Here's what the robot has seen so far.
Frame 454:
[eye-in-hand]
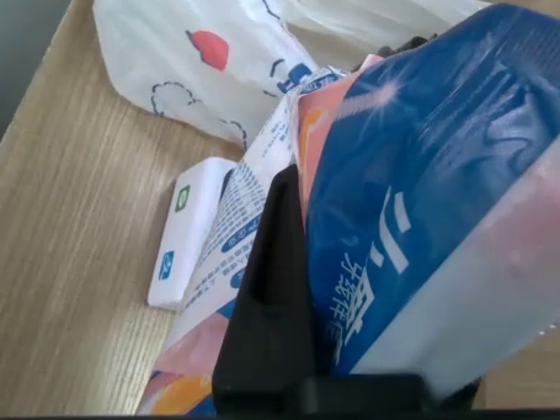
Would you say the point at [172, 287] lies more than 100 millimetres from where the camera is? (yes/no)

yes

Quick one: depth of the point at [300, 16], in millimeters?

354

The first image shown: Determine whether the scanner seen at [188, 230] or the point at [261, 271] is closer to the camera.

point at [261, 271]

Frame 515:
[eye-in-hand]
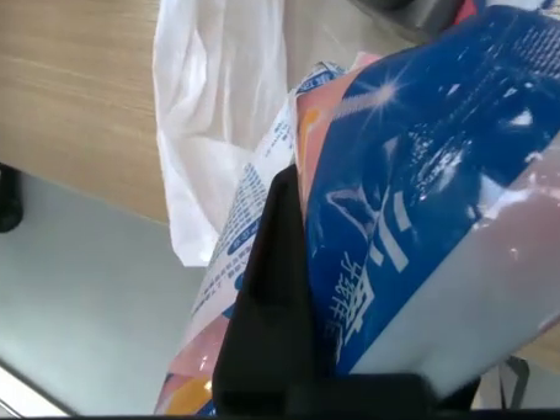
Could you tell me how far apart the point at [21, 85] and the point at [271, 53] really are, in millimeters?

352

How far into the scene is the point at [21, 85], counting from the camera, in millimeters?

465

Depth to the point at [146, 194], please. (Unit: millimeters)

401

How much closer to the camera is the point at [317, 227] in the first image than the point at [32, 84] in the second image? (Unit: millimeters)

381

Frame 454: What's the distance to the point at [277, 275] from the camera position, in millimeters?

82

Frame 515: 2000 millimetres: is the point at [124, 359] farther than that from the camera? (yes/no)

no

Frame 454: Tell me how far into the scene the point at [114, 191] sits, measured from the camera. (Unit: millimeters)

257

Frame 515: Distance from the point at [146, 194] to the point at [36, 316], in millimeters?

1772

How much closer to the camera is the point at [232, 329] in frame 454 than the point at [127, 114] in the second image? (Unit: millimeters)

323

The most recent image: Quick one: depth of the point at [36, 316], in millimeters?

1798

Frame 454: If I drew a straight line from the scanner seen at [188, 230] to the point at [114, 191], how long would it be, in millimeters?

66

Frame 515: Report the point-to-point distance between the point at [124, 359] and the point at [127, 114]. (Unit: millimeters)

1443

